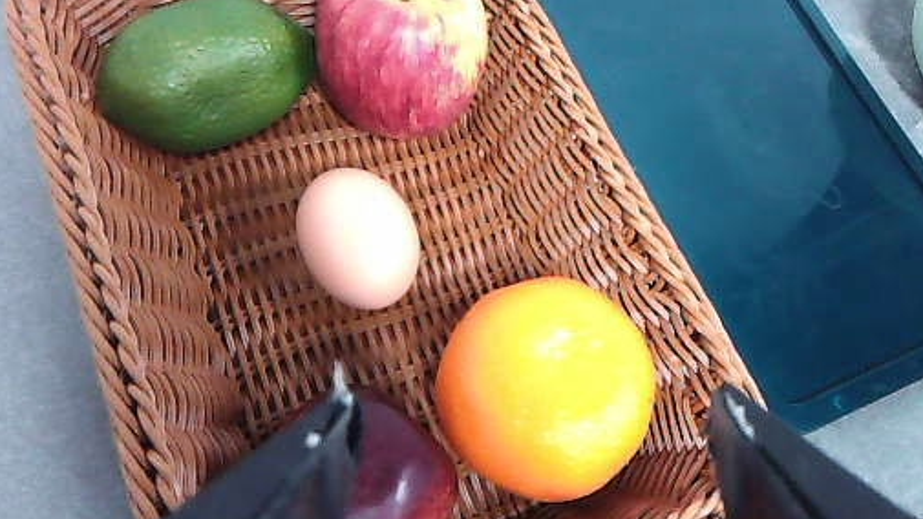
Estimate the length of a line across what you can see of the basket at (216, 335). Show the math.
Real size ≈ 19.8 cm
Edge pixels: (93, 344), (648, 200)
Apparent size = √((648 − 93)² + (344 − 200)²) = 573 px
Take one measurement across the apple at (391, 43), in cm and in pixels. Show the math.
Real size ≈ 6.8 cm
Edge pixels: (317, 43), (487, 43)
Apparent size = 487 − 317 = 170 px
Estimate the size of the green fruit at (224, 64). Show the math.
Real size ≈ 8.4 cm
Edge pixels: (100, 109), (310, 34)
Apparent size = √((310 − 100)² + (109 − 34)²) = 223 px
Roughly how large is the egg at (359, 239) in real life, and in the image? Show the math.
Real size ≈ 5.4 cm
Edge pixels: (307, 187), (408, 288)
Apparent size = √((408 − 307)² + (288 − 187)²) = 143 px
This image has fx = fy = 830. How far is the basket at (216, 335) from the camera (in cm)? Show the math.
Depth = focal length × real size ÷ apparent size = 830 × 19.8 ÷ 573 = 28.7 cm
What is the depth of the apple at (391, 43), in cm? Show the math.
Depth = focal length × real size ÷ apparent size = 830 × 6.8 ÷ 170 = 33.2 cm
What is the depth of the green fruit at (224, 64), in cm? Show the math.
Depth = focal length × real size ÷ apparent size = 830 × 8.4 ÷ 223 = 31.3 cm
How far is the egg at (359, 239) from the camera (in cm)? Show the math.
Depth = focal length × real size ÷ apparent size = 830 × 5.4 ÷ 143 = 31.3 cm
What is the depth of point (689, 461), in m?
0.30
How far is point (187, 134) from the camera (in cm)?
32.2
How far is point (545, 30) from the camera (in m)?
0.36
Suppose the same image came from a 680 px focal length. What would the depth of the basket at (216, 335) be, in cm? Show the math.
Depth = focal length × real size ÷ apparent size = 680 × 19.8 ÷ 573 = 23.5 cm
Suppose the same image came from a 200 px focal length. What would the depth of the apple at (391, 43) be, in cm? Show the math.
Depth = focal length × real size ÷ apparent size = 200 × 6.8 ÷ 170 = 8.0 cm
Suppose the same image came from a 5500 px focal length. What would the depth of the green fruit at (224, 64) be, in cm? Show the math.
Depth = focal length × real size ÷ apparent size = 5500 × 8.4 ÷ 223 = 207.2 cm
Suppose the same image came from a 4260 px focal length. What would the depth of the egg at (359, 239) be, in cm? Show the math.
Depth = focal length × real size ÷ apparent size = 4260 × 5.4 ÷ 143 = 160.9 cm
